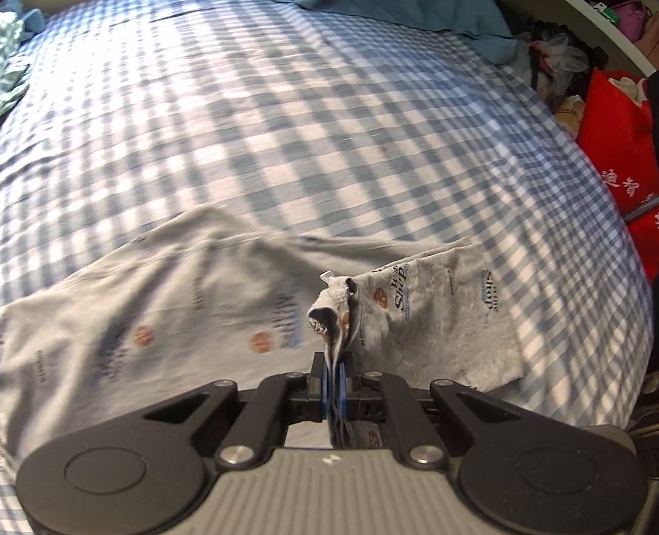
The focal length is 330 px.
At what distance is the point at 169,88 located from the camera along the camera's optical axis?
35.7 cm

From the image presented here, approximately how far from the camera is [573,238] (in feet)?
1.50

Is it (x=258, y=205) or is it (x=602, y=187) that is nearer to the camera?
(x=258, y=205)

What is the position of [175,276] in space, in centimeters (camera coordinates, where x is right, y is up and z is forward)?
(-12.8, -0.7, 24.7)

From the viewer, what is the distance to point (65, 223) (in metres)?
0.25

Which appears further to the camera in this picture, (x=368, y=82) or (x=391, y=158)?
(x=368, y=82)

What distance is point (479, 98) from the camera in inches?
21.30

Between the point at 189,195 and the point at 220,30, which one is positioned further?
the point at 220,30

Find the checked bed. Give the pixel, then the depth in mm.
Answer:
(285, 125), 371 mm

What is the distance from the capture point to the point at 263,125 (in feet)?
1.19

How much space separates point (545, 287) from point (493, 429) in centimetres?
40.4

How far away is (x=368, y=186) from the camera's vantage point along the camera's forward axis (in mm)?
361

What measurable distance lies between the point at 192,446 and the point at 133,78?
0.50m

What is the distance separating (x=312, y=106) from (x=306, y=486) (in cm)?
43.4

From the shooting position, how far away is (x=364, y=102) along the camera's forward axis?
1.423ft

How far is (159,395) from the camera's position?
0.21 m

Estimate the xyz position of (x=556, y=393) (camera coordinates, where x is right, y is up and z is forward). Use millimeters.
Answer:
(286, -155, 310)

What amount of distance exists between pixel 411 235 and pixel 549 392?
267 millimetres
